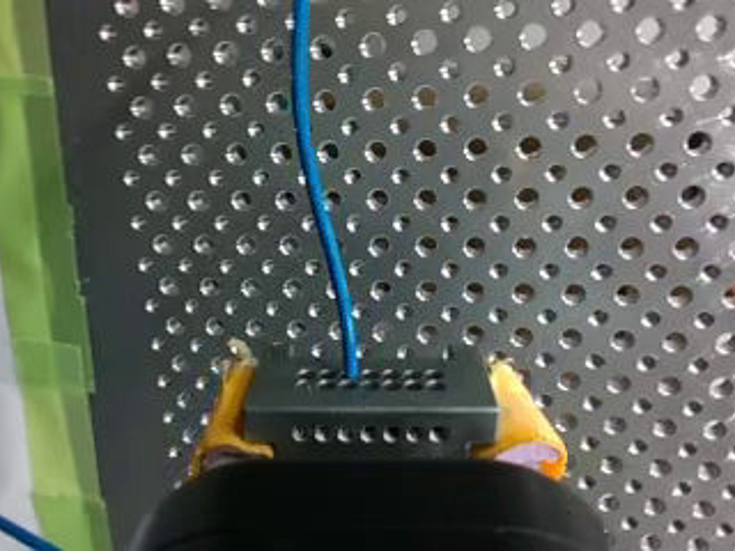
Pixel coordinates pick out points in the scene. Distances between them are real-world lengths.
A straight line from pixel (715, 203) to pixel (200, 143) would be twenty-one centimetres long.
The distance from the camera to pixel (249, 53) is twenty-eight centimetres.
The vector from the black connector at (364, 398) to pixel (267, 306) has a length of twenty-one centimetres.
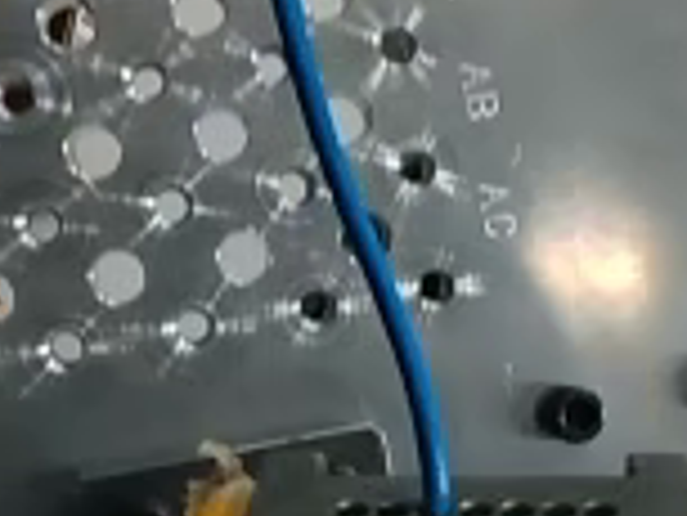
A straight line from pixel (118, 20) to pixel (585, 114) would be eight centimetres long.
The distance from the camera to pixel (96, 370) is twenty-two centimetres.
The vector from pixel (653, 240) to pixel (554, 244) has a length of two centimetres.
